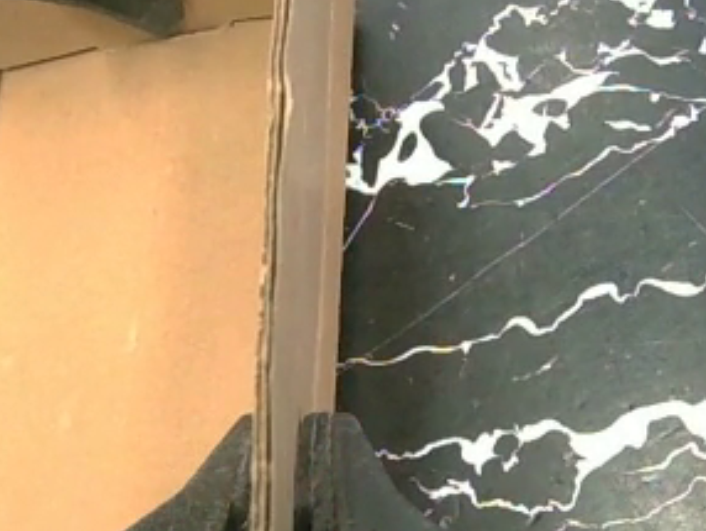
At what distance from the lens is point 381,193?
0.949ft

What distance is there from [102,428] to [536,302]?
130 mm

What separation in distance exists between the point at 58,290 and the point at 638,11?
195mm

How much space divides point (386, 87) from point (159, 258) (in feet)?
0.285

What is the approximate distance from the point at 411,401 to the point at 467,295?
0.111 feet

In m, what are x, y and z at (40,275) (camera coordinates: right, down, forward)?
(-0.098, 0.003, 0.306)

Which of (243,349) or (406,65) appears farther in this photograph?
(406,65)

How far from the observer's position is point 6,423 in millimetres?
288

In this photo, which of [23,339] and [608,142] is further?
[23,339]

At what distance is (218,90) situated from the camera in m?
0.312

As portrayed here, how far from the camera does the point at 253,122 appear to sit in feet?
0.998

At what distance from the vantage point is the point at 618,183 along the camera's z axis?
0.272 metres

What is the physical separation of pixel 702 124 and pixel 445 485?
123 millimetres

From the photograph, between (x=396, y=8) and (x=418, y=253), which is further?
(x=396, y=8)

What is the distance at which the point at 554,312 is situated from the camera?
26.3cm

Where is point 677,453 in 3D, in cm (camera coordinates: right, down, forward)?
(8.2, 4.7, 24.2)

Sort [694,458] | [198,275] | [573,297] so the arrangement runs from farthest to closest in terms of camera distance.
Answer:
[198,275]
[573,297]
[694,458]

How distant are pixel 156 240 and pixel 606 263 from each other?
0.134 meters

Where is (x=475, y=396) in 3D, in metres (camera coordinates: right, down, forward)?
(0.033, 0.035, 0.260)

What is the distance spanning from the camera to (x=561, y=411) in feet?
0.829

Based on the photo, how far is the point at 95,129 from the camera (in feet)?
1.051

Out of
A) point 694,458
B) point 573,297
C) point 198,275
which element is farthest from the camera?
point 198,275

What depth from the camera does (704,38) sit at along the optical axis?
28.2 centimetres
